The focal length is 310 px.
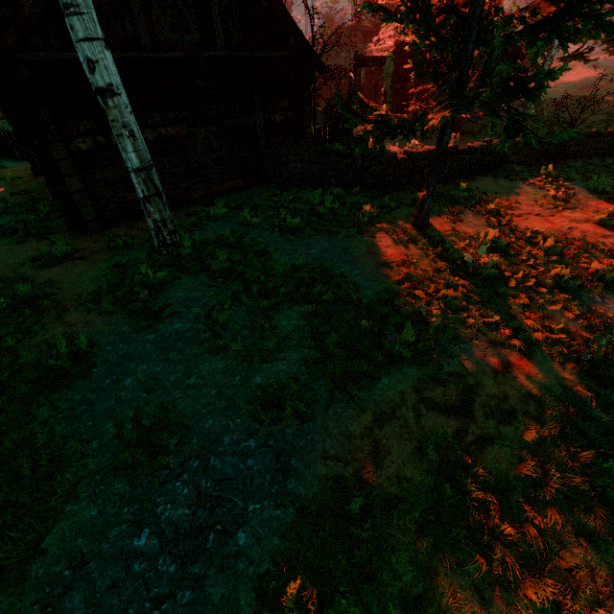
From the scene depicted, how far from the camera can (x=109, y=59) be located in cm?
489

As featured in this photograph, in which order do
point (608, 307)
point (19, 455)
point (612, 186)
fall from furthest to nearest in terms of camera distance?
point (612, 186) → point (608, 307) → point (19, 455)

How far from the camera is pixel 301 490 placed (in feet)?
11.0

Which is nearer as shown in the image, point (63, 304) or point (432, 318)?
point (432, 318)

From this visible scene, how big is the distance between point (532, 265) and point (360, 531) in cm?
657

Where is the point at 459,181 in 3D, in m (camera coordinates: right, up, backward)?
(5.24, 4.31, -10.58)

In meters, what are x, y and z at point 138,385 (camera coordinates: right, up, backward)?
(-2.33, -1.08, -4.25)

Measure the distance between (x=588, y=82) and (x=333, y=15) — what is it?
132 feet

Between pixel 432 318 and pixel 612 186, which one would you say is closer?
pixel 432 318

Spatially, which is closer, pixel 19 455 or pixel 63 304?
pixel 19 455

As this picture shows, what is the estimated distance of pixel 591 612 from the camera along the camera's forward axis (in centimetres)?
282

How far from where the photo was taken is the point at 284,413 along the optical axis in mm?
3982

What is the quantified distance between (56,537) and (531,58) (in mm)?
7394

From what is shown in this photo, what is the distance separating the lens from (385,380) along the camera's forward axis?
4.43 metres

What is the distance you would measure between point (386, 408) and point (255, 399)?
175 centimetres

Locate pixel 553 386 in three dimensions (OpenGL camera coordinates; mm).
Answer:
(3598, -1157, -4488)

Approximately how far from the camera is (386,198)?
29.5ft

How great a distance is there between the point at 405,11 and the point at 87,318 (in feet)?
23.6

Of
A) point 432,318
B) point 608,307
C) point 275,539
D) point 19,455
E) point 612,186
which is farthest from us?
point 612,186

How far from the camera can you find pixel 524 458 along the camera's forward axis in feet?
12.2

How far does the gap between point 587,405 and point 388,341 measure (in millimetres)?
2747

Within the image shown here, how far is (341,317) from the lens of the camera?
5418 mm

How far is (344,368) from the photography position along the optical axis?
14.7ft
